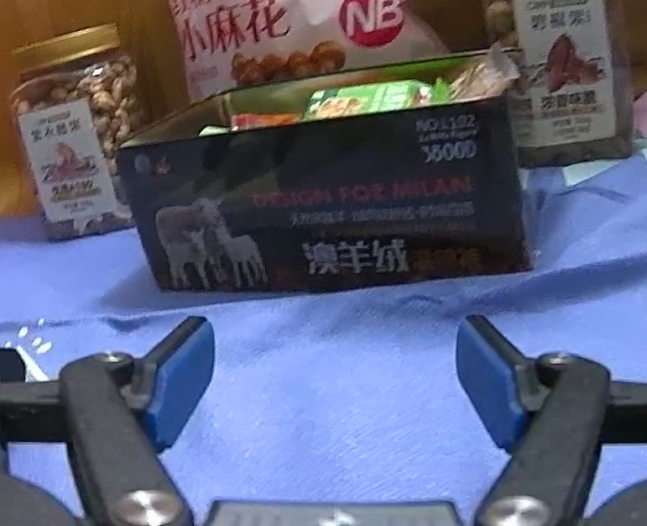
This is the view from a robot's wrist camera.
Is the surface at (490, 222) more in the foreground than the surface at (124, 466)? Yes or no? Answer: No.
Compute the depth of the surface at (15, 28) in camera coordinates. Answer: 20 inches.
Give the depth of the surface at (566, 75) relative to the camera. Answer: 14 inches.
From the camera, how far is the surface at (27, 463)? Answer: 8 inches.
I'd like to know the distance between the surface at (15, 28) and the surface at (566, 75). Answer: 19 inches.
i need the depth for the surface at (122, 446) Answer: 3 inches.
